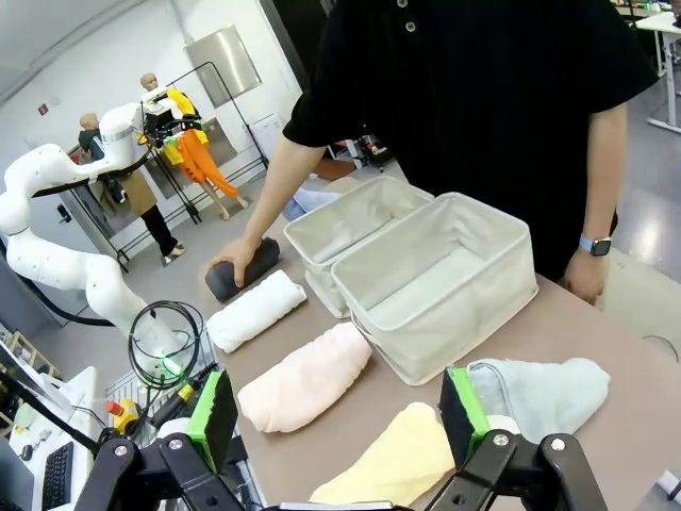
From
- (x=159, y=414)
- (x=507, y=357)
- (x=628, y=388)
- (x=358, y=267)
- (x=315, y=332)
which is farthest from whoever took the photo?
(x=159, y=414)

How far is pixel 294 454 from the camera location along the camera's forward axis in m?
0.561

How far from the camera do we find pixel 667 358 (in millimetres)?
406

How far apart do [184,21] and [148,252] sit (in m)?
2.747

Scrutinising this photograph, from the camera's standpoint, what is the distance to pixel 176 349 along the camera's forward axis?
103.6 cm

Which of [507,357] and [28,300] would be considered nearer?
[507,357]

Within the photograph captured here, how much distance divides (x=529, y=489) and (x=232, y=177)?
4.796 meters

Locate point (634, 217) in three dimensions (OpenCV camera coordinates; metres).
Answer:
(1.660, -0.267, 1.735)

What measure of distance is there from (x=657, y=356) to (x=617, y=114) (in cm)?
35.9

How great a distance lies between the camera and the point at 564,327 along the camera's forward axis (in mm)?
534

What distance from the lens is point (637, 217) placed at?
172.2cm

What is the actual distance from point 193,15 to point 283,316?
14.335 ft

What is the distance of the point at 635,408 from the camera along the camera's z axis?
0.385 metres

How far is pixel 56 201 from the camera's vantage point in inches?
130.99

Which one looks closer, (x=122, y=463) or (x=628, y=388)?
(x=122, y=463)

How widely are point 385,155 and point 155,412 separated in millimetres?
2854

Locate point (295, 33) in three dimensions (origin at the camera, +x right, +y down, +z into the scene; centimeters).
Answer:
(-55.1, -274.6, 400.9)

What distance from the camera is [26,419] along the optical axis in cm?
105.1

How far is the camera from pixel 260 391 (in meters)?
0.591

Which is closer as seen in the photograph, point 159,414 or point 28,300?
point 159,414

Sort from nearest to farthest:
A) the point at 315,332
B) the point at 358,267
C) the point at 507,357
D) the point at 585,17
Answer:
the point at 585,17
the point at 507,357
the point at 358,267
the point at 315,332

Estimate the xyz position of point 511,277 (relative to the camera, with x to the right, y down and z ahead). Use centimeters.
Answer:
(25.7, 1.9, 54.7)

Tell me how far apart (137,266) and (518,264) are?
13.937ft
